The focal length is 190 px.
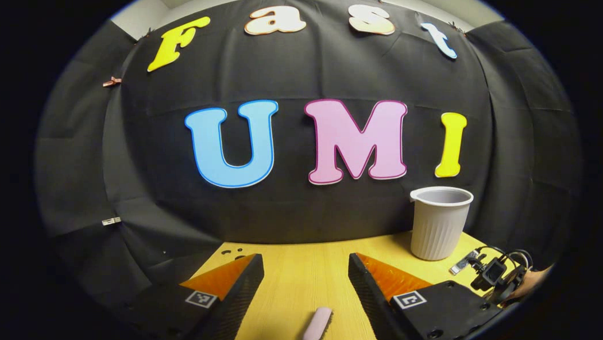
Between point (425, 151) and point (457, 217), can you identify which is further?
point (425, 151)

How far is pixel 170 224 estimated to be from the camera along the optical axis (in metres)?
0.602

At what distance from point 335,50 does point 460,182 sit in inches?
29.38

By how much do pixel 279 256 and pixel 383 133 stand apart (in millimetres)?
590

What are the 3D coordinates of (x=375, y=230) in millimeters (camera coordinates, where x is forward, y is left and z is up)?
(622, -280, -261)

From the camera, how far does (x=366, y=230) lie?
622 millimetres

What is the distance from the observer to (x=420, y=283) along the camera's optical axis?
0.075 meters

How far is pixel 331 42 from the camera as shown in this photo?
1.476 feet

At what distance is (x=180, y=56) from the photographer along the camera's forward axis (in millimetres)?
458

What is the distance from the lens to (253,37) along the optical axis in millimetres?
448

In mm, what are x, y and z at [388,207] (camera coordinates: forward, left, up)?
(593, -311, -153)

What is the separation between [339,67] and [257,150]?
0.384 metres

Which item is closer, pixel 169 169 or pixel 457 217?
pixel 457 217

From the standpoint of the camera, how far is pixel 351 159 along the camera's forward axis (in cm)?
54.4

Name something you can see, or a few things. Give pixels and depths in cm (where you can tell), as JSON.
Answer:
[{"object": "desktop", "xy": [304, 272], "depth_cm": 49.2}, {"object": "bin", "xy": [440, 222], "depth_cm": 40.6}, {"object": "broom", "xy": [311, 336]}]

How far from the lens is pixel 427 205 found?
440mm

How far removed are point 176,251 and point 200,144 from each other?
535mm
